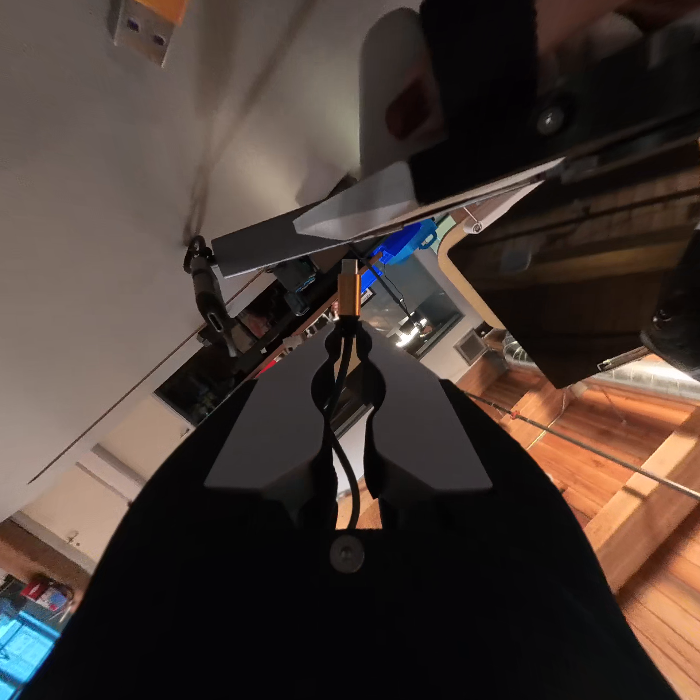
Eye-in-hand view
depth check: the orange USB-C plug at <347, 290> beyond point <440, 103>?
yes
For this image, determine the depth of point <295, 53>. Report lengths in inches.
5.2 inches
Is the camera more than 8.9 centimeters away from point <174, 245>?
yes
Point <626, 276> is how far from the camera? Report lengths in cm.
48.9 centimeters
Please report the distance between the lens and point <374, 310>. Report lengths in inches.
160.7 inches
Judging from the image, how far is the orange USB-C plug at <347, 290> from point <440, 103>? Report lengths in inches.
3.0 inches
